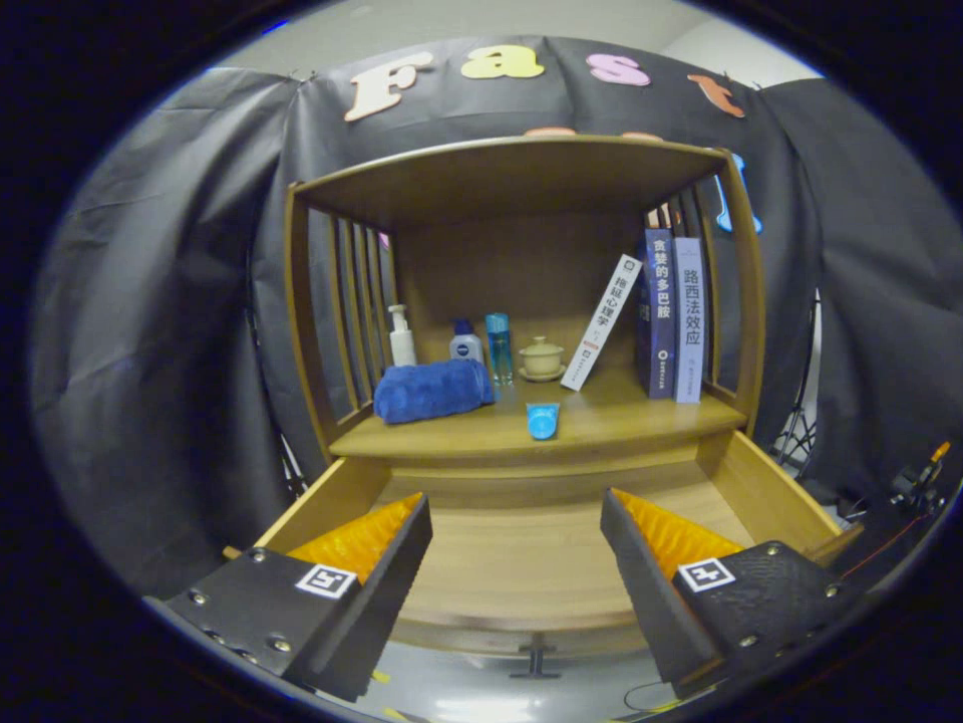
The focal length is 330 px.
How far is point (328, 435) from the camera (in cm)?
37.5
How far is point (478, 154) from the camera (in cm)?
30.0
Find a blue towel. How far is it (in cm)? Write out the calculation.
Position in the image: (445, 388)
Edges: (375, 397), (490, 383)
Apparent size = √((490 − 375)² + (397 − 383)²) = 116 px
Actual size ≈ 17.0 cm
Distance = focal length × actual size ÷ apparent size = 330 × 17.0 ÷ 116 = 48.4 cm
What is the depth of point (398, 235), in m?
0.620
